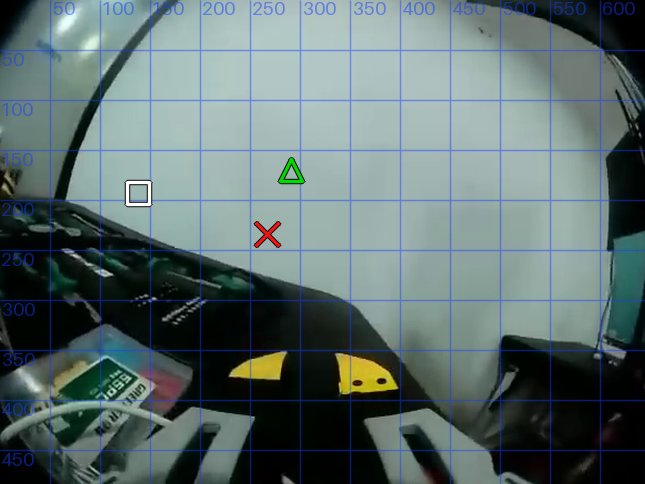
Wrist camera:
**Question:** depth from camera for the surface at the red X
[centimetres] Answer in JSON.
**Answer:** {"answer_cm": 60.5}

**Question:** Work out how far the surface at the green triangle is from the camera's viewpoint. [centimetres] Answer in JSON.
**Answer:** {"answer_cm": 60.5}

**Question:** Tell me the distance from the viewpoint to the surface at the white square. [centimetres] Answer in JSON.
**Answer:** {"answer_cm": 57.2}

